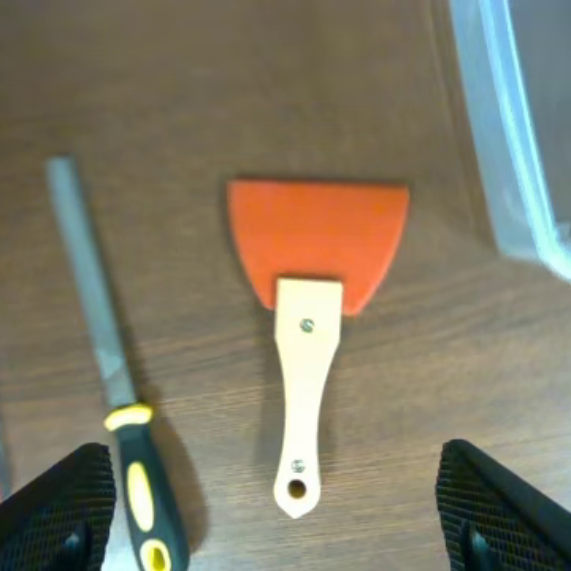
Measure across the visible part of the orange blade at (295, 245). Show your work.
Actual size ≈ 8.5 cm
Opposite edges: (237, 243), (394, 251)
Size in pixels = √((394 - 237)² + (251 - 243)²) = 157 px
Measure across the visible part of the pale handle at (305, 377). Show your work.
Actual size ≈ 12.9 cm
Opposite edges: (300, 516), (309, 280)
Size in pixels = √((309 - 300)² + (516 - 280)²) = 236 px
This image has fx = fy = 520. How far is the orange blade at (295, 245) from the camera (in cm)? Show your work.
Depth = focal length · actual size / size in pixels = 520 · 8.5 / 157 = 28.2 cm
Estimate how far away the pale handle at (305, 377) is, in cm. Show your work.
Depth = focal length · actual size / size in pixels = 520 · 12.9 / 236 = 28.4 cm
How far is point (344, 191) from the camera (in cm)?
27.9
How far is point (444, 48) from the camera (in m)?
0.272
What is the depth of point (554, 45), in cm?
26.4
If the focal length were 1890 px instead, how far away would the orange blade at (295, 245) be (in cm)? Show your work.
Depth = focal length · actual size / size in pixels = 1890 · 8.5 / 157 = 102.3 cm
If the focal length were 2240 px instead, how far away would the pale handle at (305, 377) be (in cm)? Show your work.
Depth = focal length · actual size / size in pixels = 2240 · 12.9 / 236 = 122.4 cm
